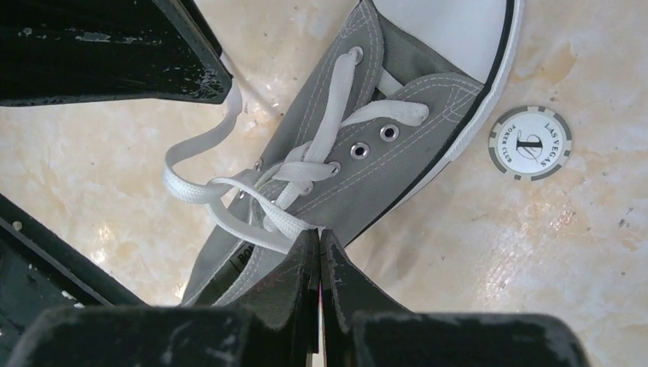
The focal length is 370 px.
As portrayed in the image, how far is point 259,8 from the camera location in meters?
0.24

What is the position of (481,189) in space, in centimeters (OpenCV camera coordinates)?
(8.9, 0.3, 20.7)

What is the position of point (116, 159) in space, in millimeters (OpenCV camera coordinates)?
(-163, -19, 290)

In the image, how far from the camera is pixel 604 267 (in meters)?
0.19

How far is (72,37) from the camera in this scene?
0.10m

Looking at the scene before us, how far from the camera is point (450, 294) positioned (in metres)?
0.22

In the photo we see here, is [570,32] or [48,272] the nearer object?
[570,32]

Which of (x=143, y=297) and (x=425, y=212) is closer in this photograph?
(x=425, y=212)

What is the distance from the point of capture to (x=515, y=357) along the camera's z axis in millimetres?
31

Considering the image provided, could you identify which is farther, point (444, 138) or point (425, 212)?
point (425, 212)

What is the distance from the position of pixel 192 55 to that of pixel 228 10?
0.14 meters

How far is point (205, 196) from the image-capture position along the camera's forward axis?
0.15 m

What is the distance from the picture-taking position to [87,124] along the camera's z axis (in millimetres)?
296

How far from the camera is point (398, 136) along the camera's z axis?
0.18 m

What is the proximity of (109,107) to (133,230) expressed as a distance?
0.10 meters

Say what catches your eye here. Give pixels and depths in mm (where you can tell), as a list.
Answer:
- shoe (392, 151): 181 mm
- poker chip (531, 142): 195 mm
- white lace (270, 210)

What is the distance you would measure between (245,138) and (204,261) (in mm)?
87

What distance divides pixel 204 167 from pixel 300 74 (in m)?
0.10
